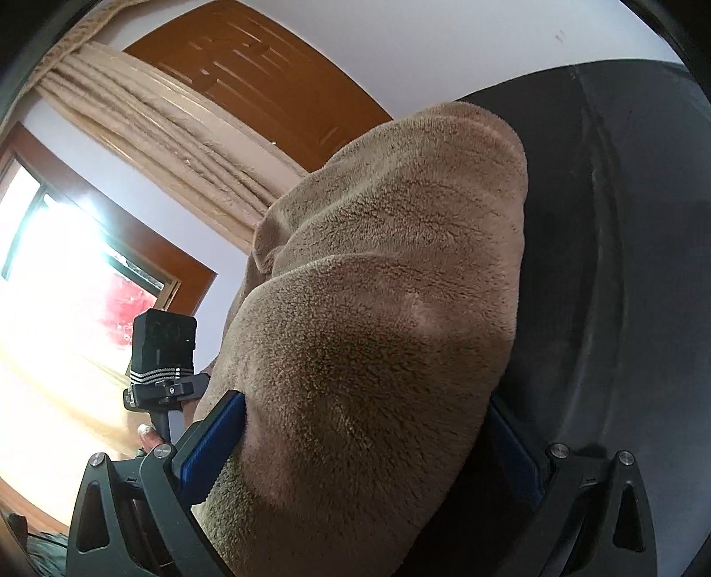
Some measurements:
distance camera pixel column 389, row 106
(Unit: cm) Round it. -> 151
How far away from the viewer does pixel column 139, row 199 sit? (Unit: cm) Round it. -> 82
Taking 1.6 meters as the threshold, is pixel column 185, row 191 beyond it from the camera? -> No.
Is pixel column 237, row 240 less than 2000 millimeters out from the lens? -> Yes.
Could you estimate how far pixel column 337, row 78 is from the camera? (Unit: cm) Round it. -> 131
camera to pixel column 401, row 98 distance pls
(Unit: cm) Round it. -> 139
